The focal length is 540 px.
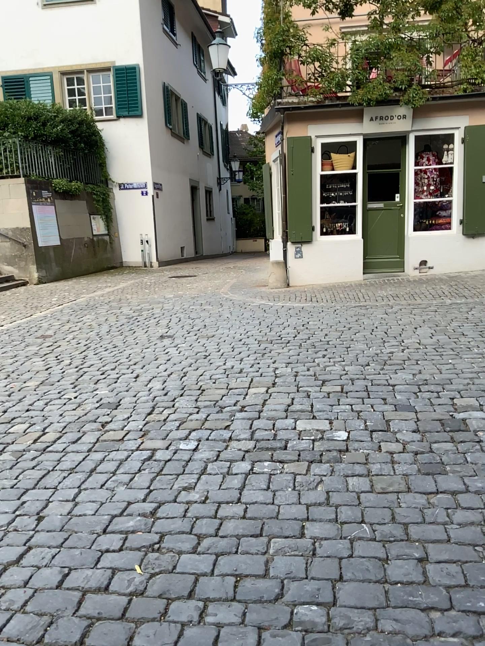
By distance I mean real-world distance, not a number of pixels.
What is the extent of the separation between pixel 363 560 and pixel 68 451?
188 centimetres

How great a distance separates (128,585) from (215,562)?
0.33m

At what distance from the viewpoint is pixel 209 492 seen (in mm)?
2586

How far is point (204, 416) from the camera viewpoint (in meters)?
3.56

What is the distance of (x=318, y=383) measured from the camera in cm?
404

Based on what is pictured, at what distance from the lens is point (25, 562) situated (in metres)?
2.15

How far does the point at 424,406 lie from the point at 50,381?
3071 millimetres

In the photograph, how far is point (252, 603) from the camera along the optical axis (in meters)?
1.83

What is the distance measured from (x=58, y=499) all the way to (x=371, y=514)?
4.87ft

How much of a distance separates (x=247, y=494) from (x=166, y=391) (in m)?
1.72

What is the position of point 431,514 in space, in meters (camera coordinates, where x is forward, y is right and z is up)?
(2.27, 0.80, -0.82)

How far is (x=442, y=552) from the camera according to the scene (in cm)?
203

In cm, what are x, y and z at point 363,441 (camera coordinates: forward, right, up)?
(302, 68, -68)

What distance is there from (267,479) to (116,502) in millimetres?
739

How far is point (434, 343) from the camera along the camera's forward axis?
4906 mm

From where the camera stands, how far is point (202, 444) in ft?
10.3

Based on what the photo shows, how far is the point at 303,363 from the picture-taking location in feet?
15.0

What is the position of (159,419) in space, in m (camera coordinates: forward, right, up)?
(3.57, -0.56, -0.65)
